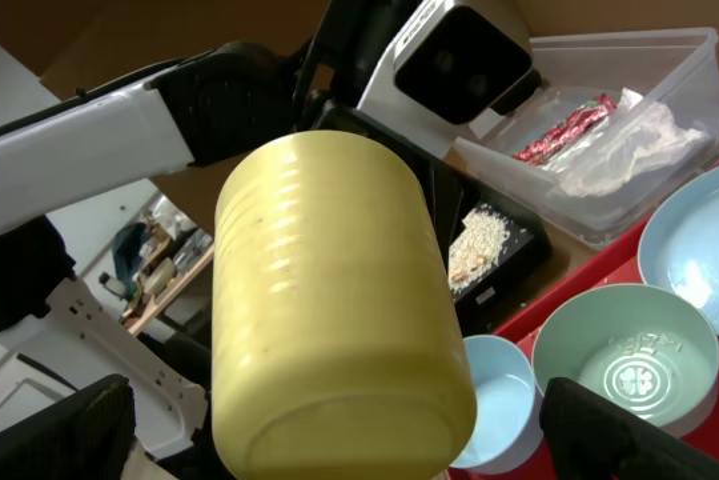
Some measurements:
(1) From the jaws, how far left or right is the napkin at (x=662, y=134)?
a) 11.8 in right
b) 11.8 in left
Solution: a
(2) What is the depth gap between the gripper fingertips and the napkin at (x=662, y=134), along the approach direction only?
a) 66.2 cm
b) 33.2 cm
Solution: b
